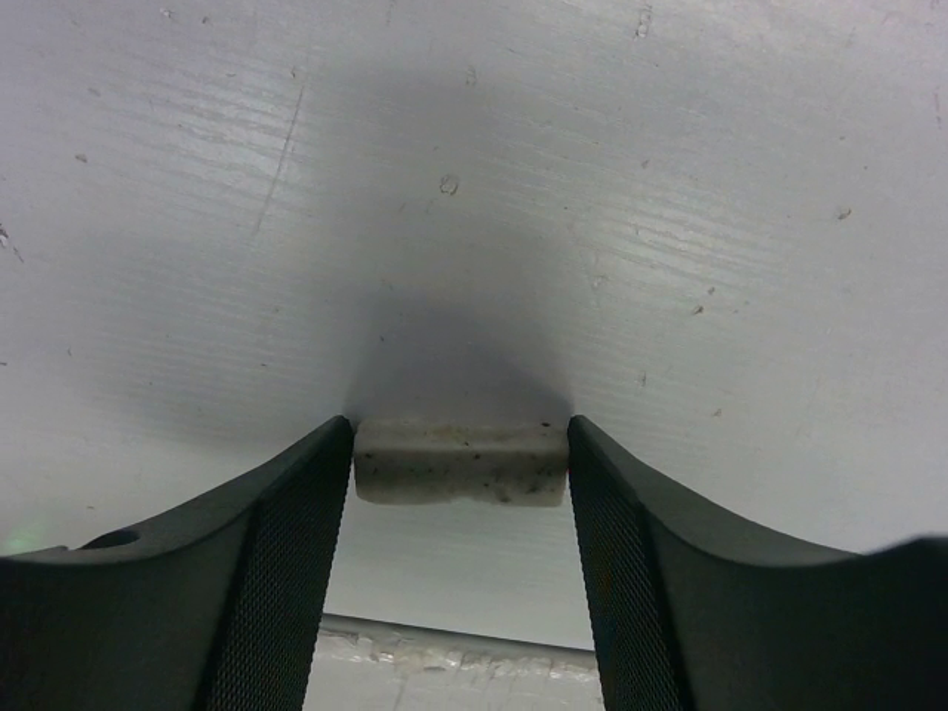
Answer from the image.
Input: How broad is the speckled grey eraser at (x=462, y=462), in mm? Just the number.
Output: 18
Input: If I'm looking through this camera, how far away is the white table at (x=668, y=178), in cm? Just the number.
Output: 12.0
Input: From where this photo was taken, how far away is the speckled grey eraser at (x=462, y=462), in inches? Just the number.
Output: 5.6
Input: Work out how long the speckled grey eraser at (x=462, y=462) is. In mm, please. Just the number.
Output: 52
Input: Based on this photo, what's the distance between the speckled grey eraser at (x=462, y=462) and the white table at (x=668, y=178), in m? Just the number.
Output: 0.079
